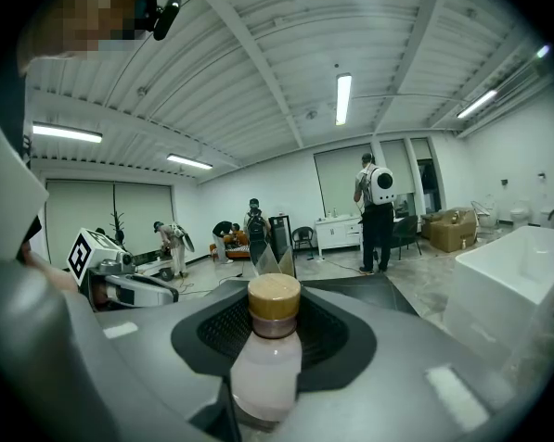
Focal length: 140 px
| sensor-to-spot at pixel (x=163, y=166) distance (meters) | 3.0 |
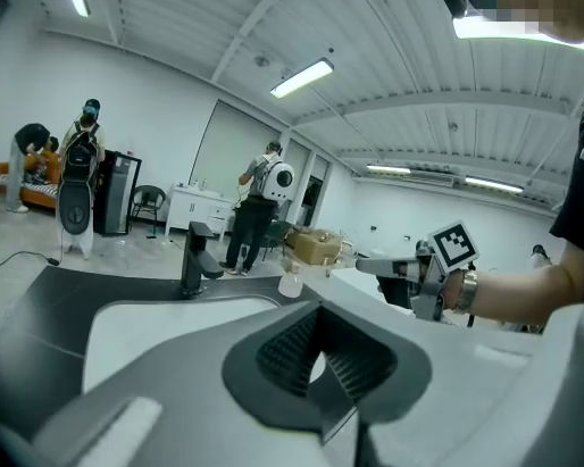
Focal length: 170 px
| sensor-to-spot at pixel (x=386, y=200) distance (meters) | 4.3 |
